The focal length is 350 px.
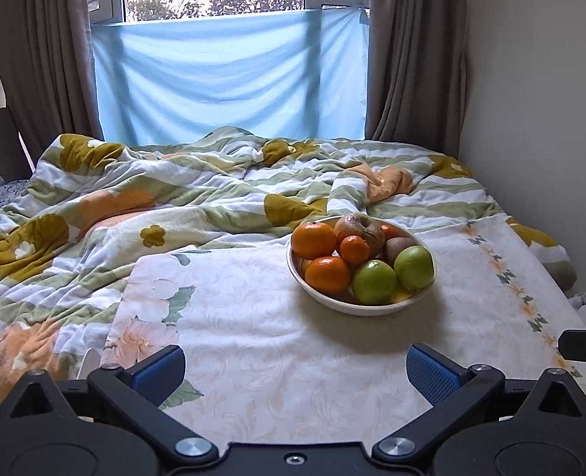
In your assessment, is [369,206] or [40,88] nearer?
[369,206]

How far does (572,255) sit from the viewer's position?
78.4 centimetres

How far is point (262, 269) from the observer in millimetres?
462

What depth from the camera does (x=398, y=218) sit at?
92.7 cm

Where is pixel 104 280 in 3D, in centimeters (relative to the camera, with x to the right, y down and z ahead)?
(-43.3, 9.0, 70.4)

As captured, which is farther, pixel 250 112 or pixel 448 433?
pixel 250 112

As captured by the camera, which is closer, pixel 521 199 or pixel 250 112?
pixel 521 199

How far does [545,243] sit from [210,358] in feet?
2.465

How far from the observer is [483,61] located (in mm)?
1107

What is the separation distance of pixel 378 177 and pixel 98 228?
0.852m

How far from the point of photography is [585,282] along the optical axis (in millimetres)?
725

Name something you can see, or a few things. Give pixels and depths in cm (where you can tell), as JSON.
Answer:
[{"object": "rumpled floral quilt", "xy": [111, 205], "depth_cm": 87.4}, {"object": "wrinkled brown apple", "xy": [363, 229], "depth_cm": 43.1}, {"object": "kiwi", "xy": [397, 246]}, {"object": "cloth-covered table", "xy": [249, 339], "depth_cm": 36.2}]

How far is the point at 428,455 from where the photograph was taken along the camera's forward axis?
0.056 metres

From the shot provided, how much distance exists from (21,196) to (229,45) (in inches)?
41.12

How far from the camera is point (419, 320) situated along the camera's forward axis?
0.383m

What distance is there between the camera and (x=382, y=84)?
138.6 centimetres

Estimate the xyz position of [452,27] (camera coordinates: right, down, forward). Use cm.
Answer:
(67.5, -92.8, 116.5)

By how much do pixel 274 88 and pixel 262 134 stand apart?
22.6cm
